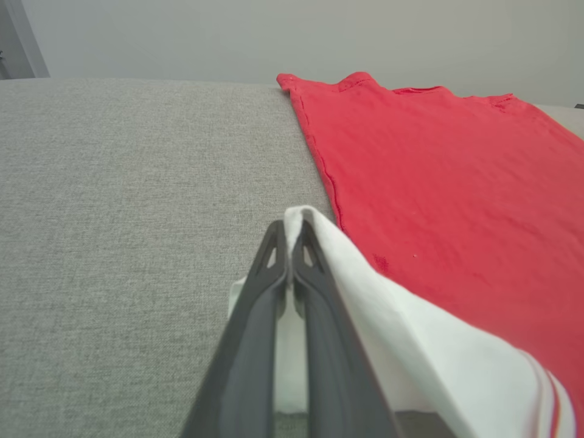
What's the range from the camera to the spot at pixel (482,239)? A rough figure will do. ~20 centimeters
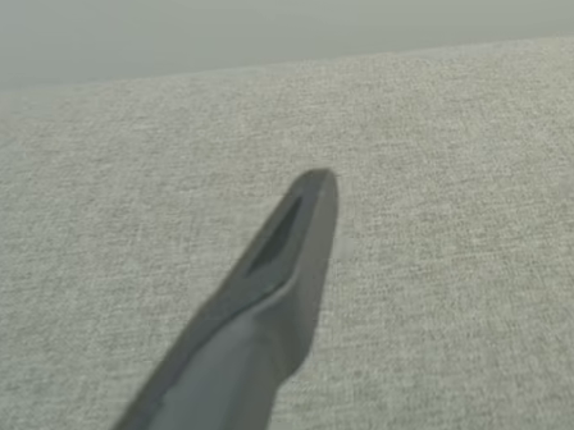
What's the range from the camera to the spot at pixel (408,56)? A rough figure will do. ~31 centimeters
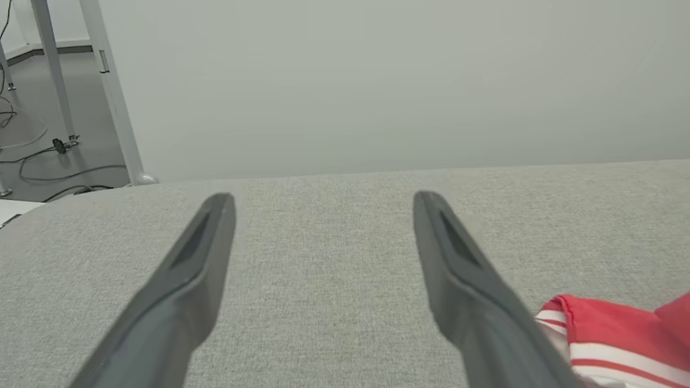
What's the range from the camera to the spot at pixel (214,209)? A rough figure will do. ~10 centimeters
